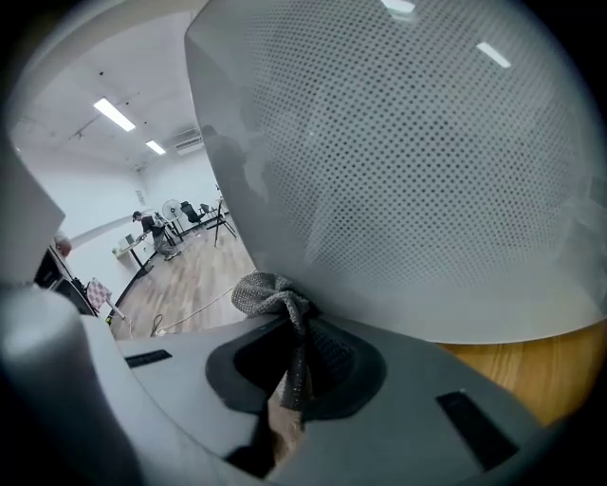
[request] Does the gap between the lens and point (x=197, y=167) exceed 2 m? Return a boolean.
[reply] true
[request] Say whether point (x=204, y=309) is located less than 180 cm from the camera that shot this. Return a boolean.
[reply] true
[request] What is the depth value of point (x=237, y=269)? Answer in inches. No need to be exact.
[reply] Somewhere near 67 in.
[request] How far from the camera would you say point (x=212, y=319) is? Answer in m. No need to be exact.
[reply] Close to 1.05 m.
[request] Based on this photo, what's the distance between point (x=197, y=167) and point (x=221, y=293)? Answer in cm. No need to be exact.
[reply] Just about 519 cm.
